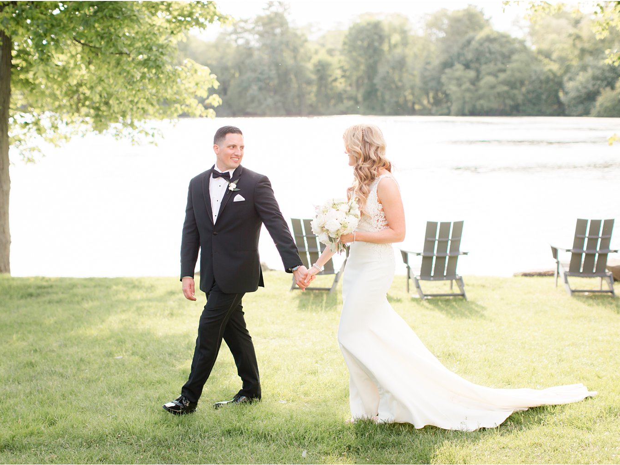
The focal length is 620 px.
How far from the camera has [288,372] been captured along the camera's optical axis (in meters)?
5.84

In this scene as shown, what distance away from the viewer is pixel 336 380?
5593mm

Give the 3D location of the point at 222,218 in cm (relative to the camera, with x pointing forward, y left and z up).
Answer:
(472, 67, 11)

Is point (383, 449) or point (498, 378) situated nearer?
point (383, 449)

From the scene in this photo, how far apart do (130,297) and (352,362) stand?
18.9 feet

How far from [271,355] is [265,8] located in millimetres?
49234

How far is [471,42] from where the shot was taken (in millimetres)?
52636

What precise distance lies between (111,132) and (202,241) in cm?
996

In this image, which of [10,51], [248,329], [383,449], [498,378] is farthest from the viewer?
[10,51]

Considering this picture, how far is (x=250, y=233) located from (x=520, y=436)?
2432 mm

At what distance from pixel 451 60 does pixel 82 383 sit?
51860 millimetres

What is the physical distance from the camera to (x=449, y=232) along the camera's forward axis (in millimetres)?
9830

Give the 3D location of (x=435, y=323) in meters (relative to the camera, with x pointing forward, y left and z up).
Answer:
(7.86, -1.59, -1.16)

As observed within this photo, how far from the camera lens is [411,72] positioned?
52.7 metres

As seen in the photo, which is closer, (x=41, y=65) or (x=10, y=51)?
(x=41, y=65)

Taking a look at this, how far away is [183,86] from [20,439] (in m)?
8.92

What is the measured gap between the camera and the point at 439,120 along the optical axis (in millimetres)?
50935

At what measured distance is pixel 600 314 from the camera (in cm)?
850

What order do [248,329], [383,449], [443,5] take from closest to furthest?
[383,449] < [248,329] < [443,5]

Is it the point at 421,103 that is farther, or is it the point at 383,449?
the point at 421,103

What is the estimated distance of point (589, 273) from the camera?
989 centimetres

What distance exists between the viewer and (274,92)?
49.7m

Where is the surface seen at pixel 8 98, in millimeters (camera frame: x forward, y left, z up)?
(11120, 5510, 2457)
